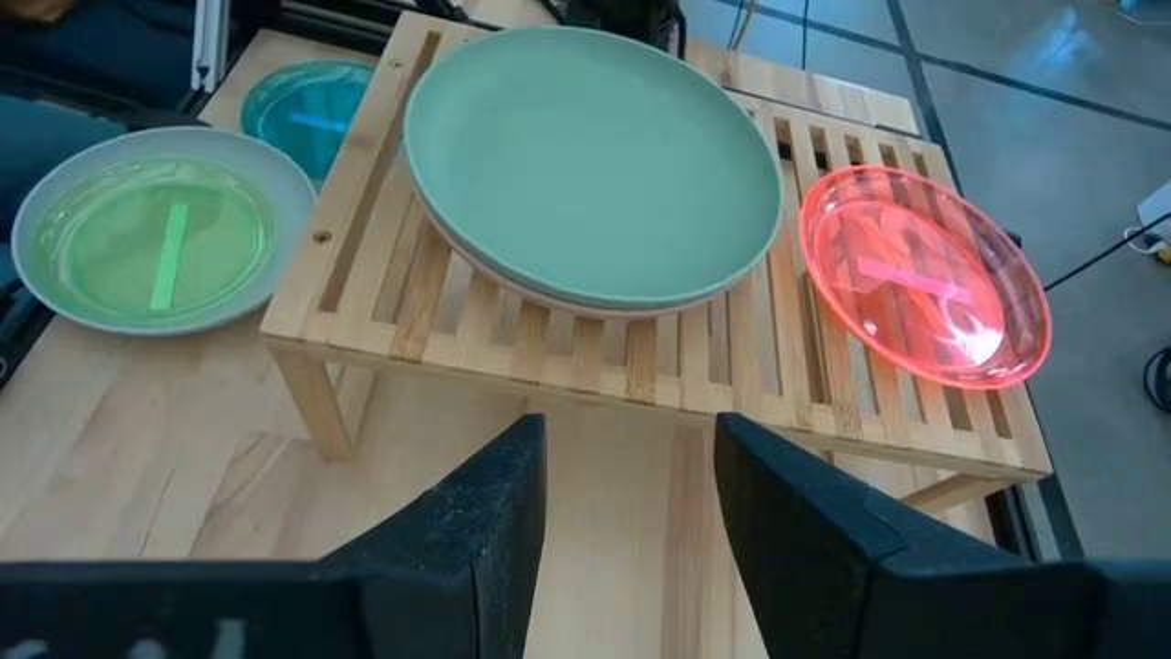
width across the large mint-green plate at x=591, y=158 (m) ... 0.16
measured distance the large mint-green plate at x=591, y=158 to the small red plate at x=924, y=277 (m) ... 0.21
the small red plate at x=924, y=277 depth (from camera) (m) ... 0.34
